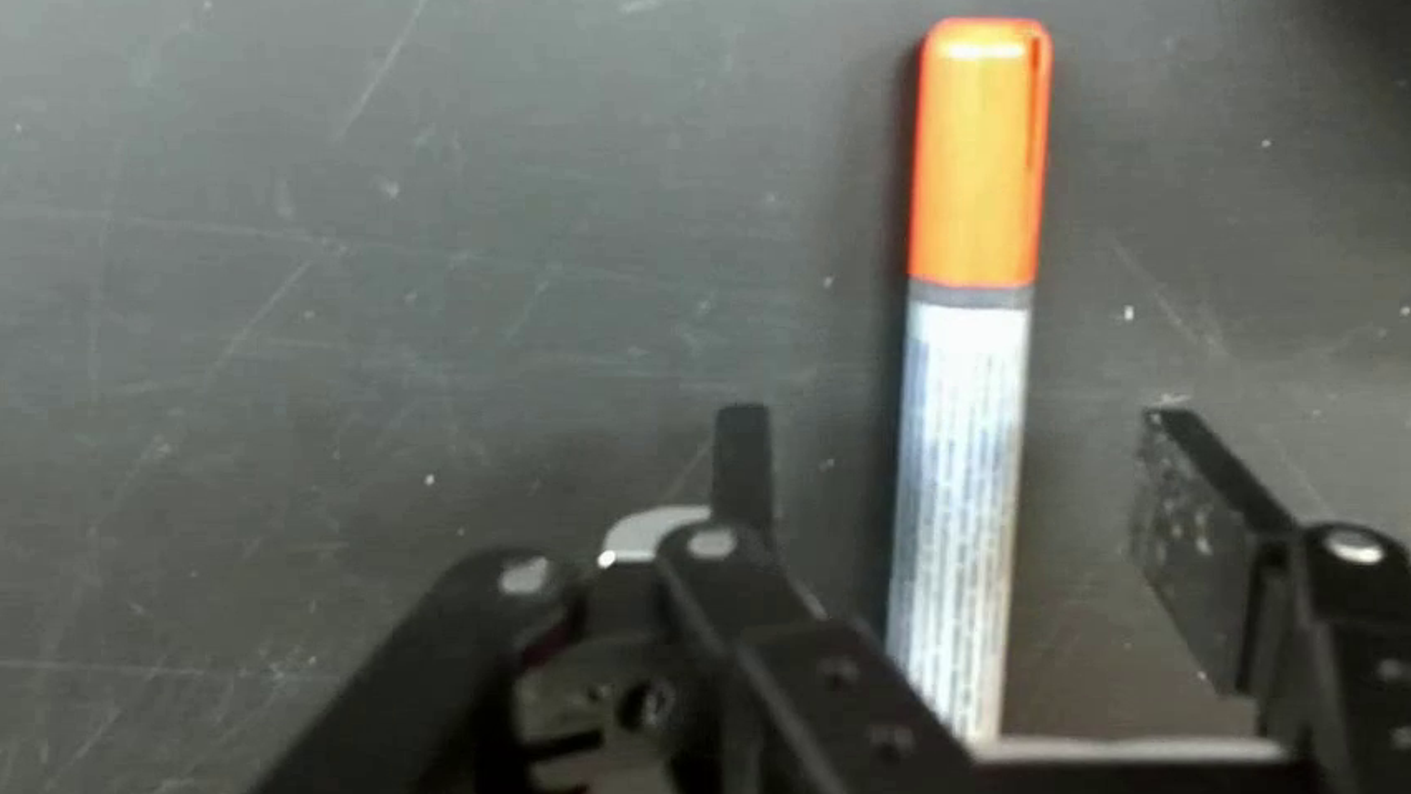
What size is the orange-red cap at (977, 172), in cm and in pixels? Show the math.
Real span ≈ 3.7 cm
Opposite edges: (970, 285), (988, 19)
Span in pixels = √((988 - 970)² + (285 - 19)²) = 267 px
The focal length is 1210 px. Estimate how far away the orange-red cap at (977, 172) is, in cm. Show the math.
Depth = focal length × real span / span in pixels = 1210 × 3.7 / 267 = 16.8 cm
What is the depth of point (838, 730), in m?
0.090
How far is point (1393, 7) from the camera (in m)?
0.191
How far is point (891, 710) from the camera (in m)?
0.093
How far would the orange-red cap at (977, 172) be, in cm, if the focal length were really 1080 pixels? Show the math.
Depth = focal length × real span / span in pixels = 1080 × 3.7 / 267 = 15.0 cm
